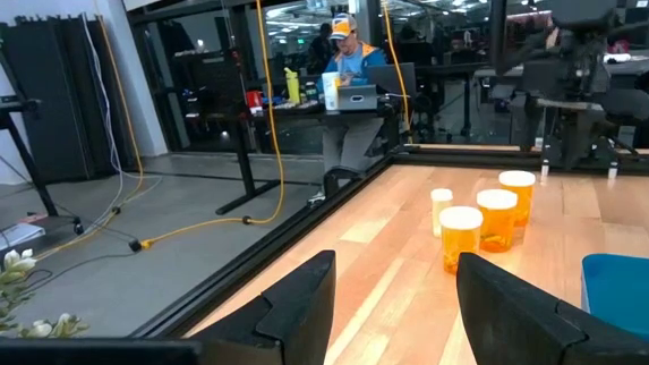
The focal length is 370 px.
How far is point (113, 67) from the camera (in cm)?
389.2
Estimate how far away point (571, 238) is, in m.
0.46
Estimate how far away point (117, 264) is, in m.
2.32
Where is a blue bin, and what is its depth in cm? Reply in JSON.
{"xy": [642, 293], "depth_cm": 29.3}
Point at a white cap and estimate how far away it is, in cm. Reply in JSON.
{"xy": [496, 198], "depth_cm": 42.8}
